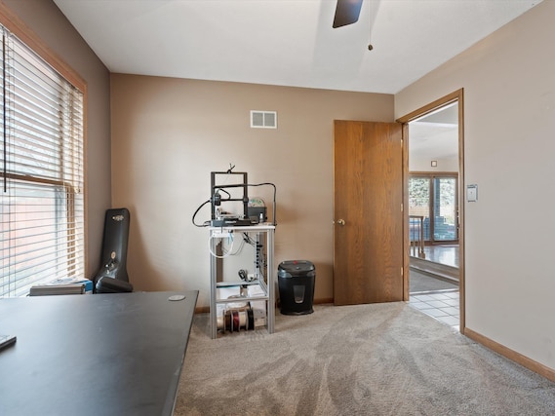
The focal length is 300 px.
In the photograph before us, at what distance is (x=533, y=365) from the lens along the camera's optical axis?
6.87ft

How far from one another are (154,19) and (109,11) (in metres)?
0.30

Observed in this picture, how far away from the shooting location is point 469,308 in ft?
8.69

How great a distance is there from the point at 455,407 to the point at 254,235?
7.32 feet

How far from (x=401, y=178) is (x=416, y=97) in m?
0.93

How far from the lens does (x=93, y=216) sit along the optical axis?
8.71 ft

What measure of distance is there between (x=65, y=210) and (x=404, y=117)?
3.57m

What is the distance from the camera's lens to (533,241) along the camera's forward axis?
2.11 metres

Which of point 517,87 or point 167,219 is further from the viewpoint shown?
point 167,219

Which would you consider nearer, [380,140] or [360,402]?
[360,402]

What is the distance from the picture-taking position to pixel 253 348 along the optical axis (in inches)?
95.8

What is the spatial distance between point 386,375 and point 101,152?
3.07 m

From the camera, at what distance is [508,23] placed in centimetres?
225

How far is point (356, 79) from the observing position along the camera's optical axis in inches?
128

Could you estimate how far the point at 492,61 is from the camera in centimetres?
240

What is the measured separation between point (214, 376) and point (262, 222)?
1468 mm

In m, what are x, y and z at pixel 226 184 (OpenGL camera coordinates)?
(-0.56, 0.26, -3.25)

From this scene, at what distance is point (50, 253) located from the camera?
82.0 inches

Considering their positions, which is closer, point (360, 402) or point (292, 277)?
point (360, 402)

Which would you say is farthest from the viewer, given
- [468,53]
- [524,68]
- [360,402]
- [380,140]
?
[380,140]

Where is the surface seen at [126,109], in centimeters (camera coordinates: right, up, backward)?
(-158, 103, -307)

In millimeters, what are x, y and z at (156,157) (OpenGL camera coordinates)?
(-1288, 539, -3137)

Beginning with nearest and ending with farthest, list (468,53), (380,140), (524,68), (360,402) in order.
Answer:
(360,402)
(524,68)
(468,53)
(380,140)
